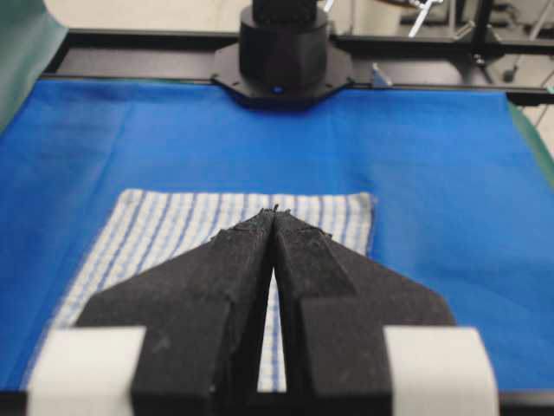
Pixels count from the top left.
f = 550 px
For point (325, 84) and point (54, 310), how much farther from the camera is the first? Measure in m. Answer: 0.674 m
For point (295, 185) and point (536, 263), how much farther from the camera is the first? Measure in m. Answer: 0.101 m
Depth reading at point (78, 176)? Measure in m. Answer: 0.641 m
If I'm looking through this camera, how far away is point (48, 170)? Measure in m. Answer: 0.650 m
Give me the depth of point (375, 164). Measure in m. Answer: 0.671 m
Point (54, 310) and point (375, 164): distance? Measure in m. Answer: 0.599 m
